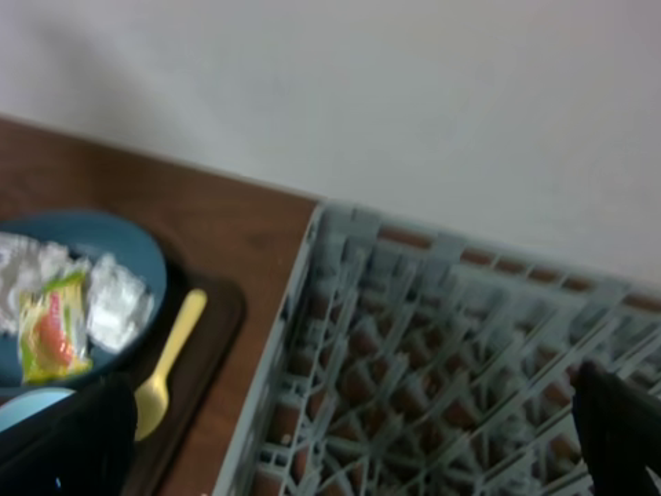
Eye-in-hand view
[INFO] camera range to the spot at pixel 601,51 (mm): 431
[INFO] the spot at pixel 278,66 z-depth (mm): 507
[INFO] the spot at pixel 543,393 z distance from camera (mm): 457
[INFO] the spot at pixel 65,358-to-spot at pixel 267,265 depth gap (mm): 136
